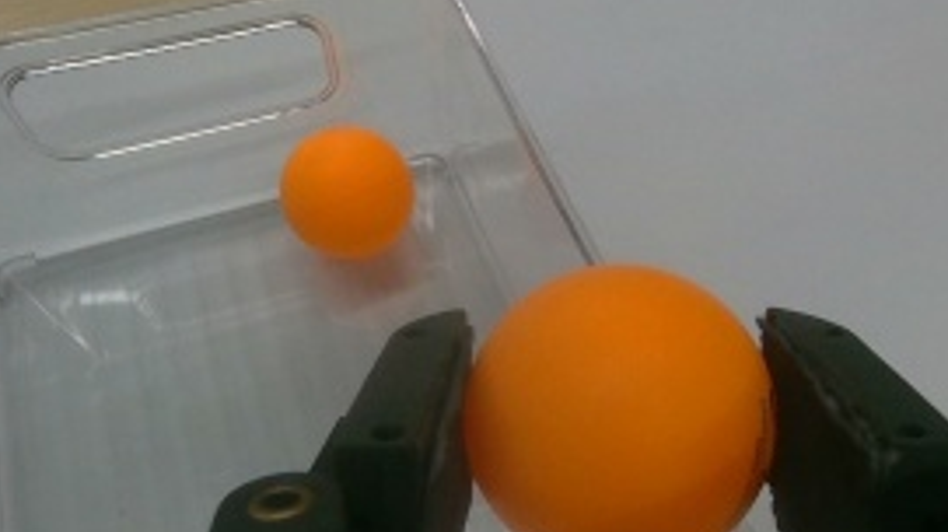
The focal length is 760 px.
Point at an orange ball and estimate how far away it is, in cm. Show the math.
Position in the image: (344, 180)
Edge pixels: (281, 192), (414, 192)
Span in the image = 414 - 281 = 133 px
Actual span: about 3.8 cm
Distance from the camera = focal length * actual span / span in the image = 760 * 3.8 / 133 = 21.7 cm
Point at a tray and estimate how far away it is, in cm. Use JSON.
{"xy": [92, 351], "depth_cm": 22.7}
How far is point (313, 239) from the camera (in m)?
0.23
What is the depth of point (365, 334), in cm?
23.7
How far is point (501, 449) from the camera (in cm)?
9.0
